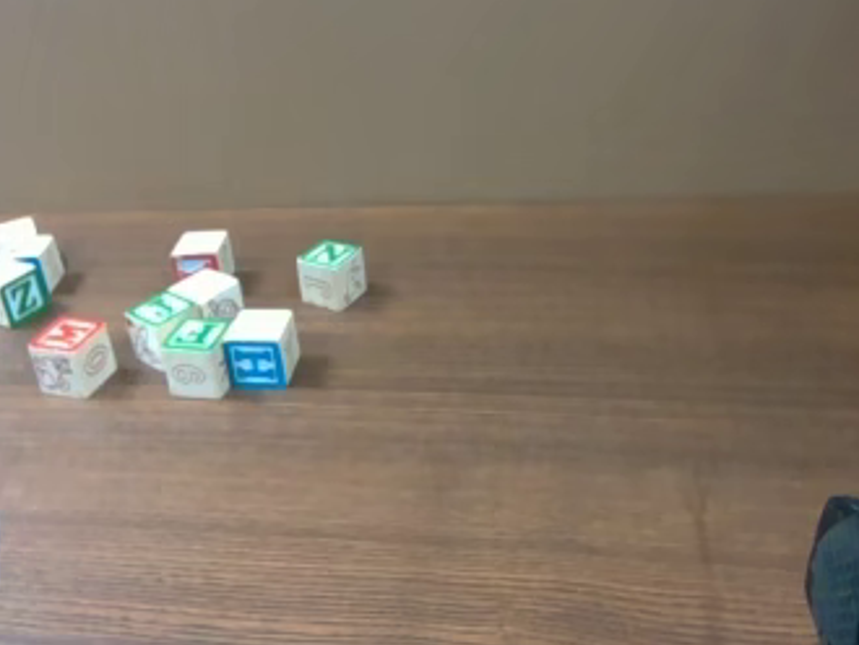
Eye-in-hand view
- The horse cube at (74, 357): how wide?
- ~1.6 in
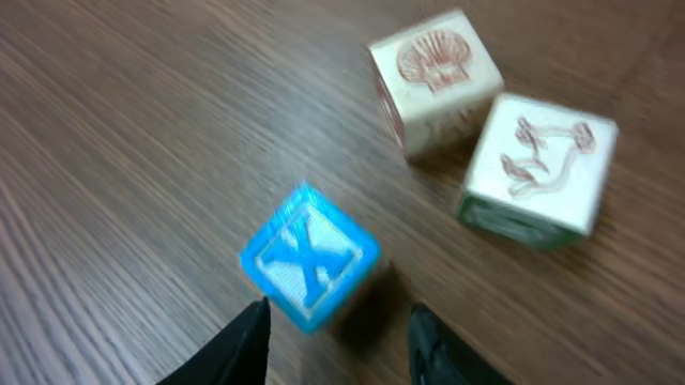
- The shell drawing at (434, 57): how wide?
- ~0.8 in
